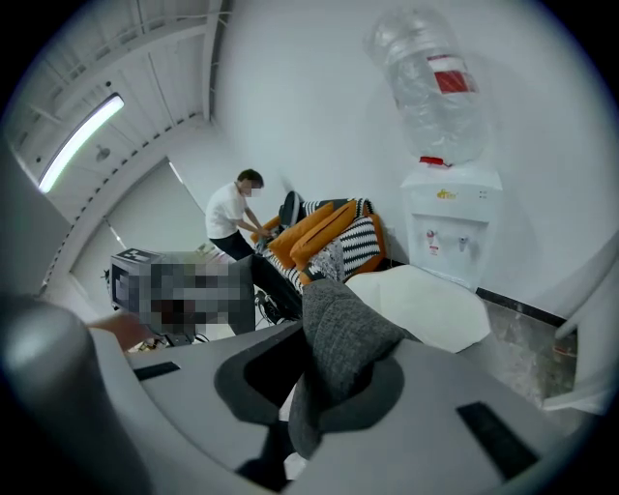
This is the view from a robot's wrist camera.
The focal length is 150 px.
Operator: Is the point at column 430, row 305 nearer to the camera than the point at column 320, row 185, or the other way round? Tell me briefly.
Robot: That would be the point at column 430, row 305.
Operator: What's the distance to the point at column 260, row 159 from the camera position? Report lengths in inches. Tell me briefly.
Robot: It's 64.4 inches away.
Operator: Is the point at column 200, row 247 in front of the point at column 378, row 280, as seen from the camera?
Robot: no
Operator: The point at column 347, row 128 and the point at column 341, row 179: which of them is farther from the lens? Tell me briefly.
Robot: The point at column 341, row 179 is more distant.
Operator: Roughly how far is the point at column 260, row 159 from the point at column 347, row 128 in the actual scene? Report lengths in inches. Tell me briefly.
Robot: 54.1 inches
